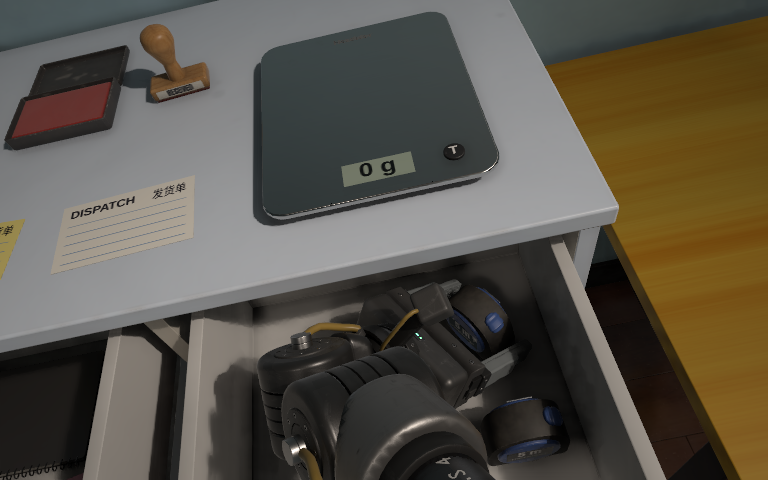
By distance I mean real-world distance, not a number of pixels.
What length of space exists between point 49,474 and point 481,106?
562mm

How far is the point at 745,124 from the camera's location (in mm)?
699

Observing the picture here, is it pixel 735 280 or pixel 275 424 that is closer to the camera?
pixel 275 424

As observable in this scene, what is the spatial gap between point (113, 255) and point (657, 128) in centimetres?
65.8

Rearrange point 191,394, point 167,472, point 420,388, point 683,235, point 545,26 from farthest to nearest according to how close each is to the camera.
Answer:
point 545,26, point 683,235, point 167,472, point 191,394, point 420,388

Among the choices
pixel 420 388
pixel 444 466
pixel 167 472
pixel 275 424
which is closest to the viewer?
pixel 444 466

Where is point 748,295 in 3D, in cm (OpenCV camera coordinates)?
(37.5, 5.7, 56.7)

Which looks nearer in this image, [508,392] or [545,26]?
[508,392]

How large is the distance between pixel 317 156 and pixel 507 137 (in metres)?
0.167

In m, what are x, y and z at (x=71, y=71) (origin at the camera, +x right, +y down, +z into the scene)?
(-0.371, -0.200, 0.654)

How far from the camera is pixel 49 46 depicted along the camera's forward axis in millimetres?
704

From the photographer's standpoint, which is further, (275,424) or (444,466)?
(275,424)

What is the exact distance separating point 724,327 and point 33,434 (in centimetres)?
71.6

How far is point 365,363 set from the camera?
1.127 ft

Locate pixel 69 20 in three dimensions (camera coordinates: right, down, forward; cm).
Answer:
(-40.1, -28.0, 70.2)

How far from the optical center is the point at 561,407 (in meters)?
0.515

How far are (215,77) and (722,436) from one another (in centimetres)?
61.4

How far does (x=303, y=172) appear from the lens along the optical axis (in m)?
0.470

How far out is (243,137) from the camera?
0.538 meters

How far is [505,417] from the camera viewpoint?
45.6 centimetres

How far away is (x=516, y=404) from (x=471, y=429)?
0.608 feet

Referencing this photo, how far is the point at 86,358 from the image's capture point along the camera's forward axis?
61.9 centimetres

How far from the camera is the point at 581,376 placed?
0.466m
